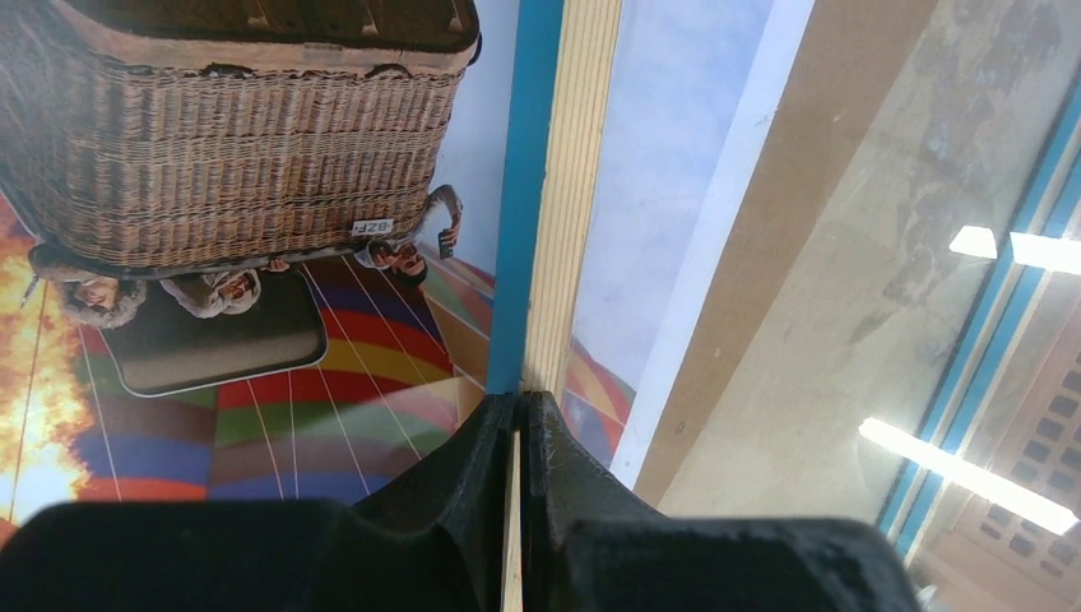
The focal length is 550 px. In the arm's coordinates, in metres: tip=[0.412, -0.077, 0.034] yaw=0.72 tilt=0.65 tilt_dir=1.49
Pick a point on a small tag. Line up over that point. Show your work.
Small tag: pixel (380, 226)
Going straight down, the gripper lands at: (491, 373)
Error right in the picture ~ -0.028 m
Error up in the picture ~ 0.048 m
Picture right, in the arm's axes = (cos(yaw), sin(yaw)) = (cos(0.72), sin(0.72)) = (0.752, 0.659)
Picture up, in the arm's axes = (-sin(yaw), cos(yaw)) = (-0.659, 0.752)
Move = error right * picture right + error up * picture up = -0.028 * (0.752, 0.659) + 0.048 * (-0.659, 0.752) = (-0.053, 0.018) m
Target = tip + move = (0.412, -0.077) + (-0.053, 0.018) = (0.359, -0.059) m
Length of the move = sqrt((-0.053)**2 + 0.018**2) = 0.056 m
Lined up before the move (within 0.02 m)? 0.056 >= 0.02, so no
